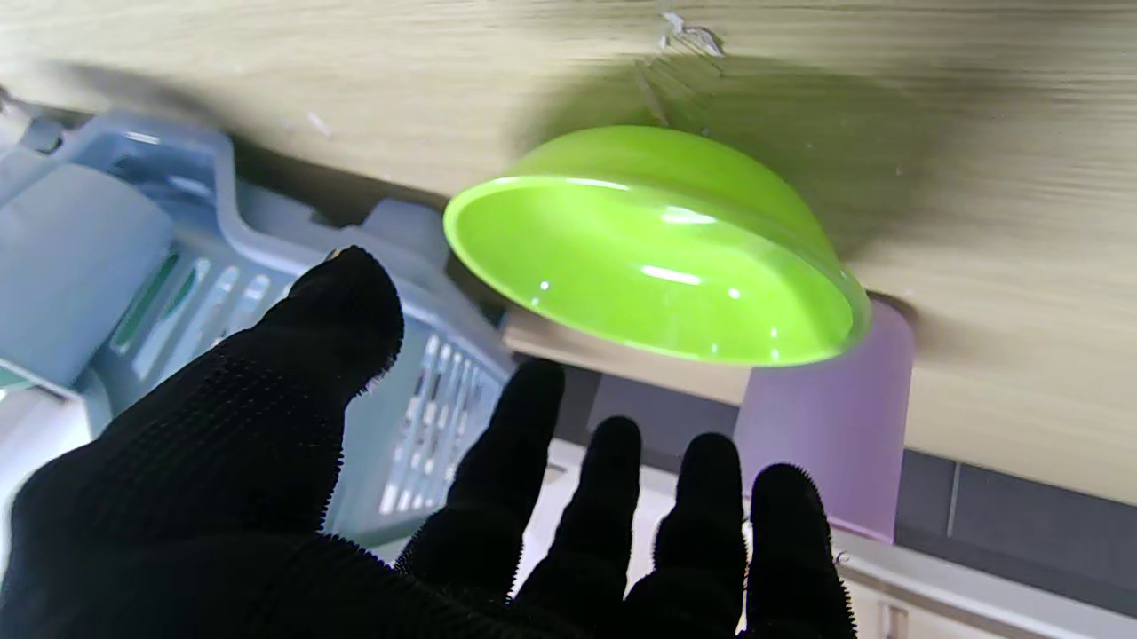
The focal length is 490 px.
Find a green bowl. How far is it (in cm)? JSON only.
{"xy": [637, 233], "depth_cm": 22.3}
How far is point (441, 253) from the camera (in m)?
0.292
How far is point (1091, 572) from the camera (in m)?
0.406
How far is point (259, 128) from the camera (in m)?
0.263
